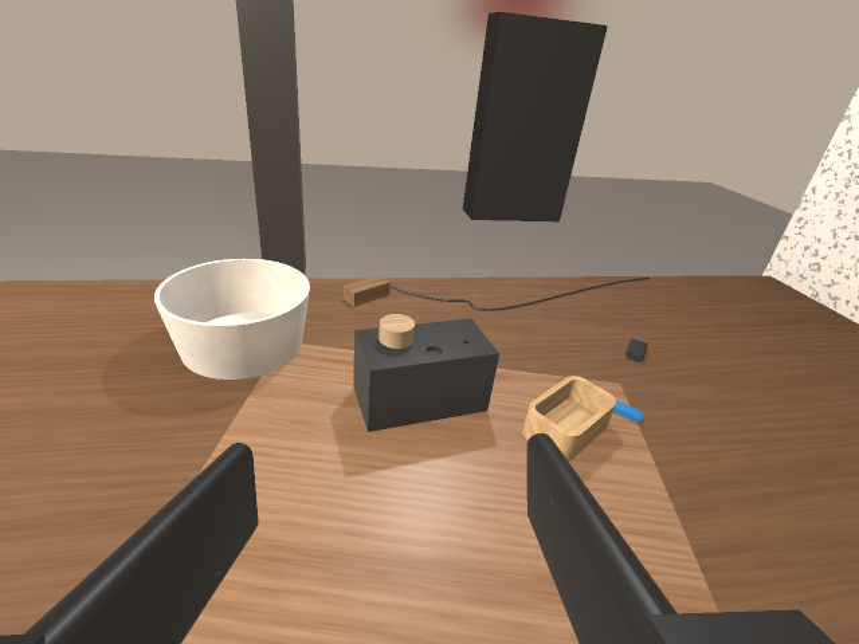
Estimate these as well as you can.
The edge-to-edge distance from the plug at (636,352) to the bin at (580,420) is 11.7 cm.
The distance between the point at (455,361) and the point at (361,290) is 22.3 cm.
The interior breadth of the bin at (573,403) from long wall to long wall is 3.9 cm.
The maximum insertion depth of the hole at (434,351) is 0.4 cm.
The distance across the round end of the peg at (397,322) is 3.0 cm.
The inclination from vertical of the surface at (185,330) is 9°.
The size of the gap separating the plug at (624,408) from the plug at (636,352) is 9.4 cm.
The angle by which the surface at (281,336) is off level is 81°.
